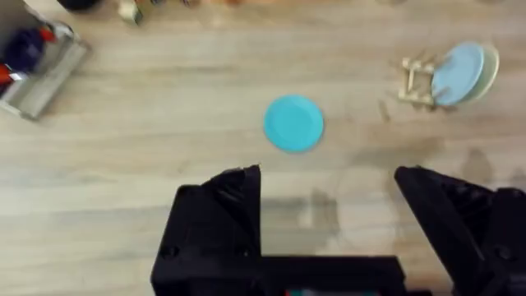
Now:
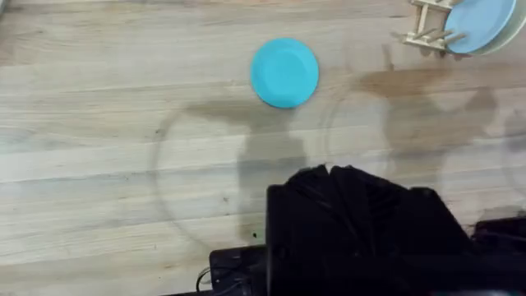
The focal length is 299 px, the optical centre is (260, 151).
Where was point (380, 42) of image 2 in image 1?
[376, 98]
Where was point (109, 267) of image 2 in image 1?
out of view
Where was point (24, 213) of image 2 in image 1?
[50, 243]
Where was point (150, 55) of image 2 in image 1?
[180, 107]
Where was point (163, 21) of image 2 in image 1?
[193, 82]
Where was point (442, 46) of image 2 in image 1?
[431, 101]
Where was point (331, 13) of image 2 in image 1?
[332, 76]
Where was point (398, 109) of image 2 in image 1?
[398, 155]
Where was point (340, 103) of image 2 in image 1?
[344, 148]
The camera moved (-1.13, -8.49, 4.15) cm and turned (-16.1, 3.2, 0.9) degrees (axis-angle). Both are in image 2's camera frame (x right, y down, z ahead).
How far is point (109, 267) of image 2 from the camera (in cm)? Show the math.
Match in image 1: out of view, so can't triangulate
Estimated depth ≈ 51.5 cm
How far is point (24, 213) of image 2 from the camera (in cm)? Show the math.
Match in image 1: (50, 243)
Lens distortion: small
Without the rotation = (50, 243) rotated by (16.1, -3.2, -0.9) degrees = (36, 161)
Parallax in y = 161 - 213 = -52 px
Pixels from centre = 161 - 151 = 10 px
Depth = (focal length × move down - pixels from centre × move ahead) / parallax = (299 × (-8.49) - 10 × 4.15) / (-52) = (-2538.51 - 41.5) / (-52) = -2580.01 / (-52) = 49.6 cm
